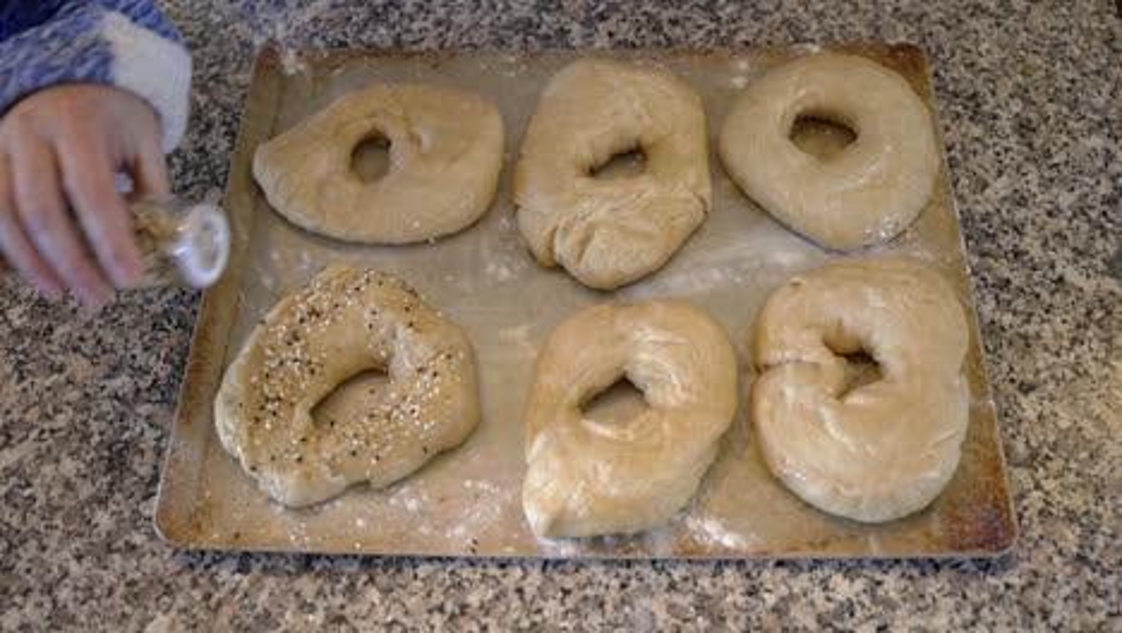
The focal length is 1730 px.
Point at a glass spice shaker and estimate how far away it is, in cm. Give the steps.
Location: (181, 243)
Edge pixels: (133, 212), (224, 267)
Span in the image = sqrt((224 - 133)^2 + (267 - 212)^2) = 106 px
Actual span ≈ 5.4 cm
Depth = focal length * actual span / span in the image = 1730 * 5.4 / 106 = 88.1 cm
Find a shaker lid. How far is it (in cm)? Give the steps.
Location: (202, 245)
Edge pixels: (197, 286), (207, 205)
Span in the image = sqrt((207 - 197)^2 + (286 - 205)^2) = 82 px
Actual span ≈ 4.2 cm
Depth = focal length * actual span / span in the image = 1730 * 4.2 / 82 = 88.6 cm
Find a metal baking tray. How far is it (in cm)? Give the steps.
Location: (523, 324)
Edge pixels: (200, 317), (991, 396)
Span in the image = sqrt((991 - 200)^2 + (396 - 317)^2) = 795 px
Actual span ≈ 43.6 cm
Depth = focal length * actual span / span in the image = 1730 * 43.6 / 795 = 94.9 cm
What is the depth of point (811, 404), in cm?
90.1
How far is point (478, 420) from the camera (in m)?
0.93
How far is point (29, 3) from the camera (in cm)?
88.8
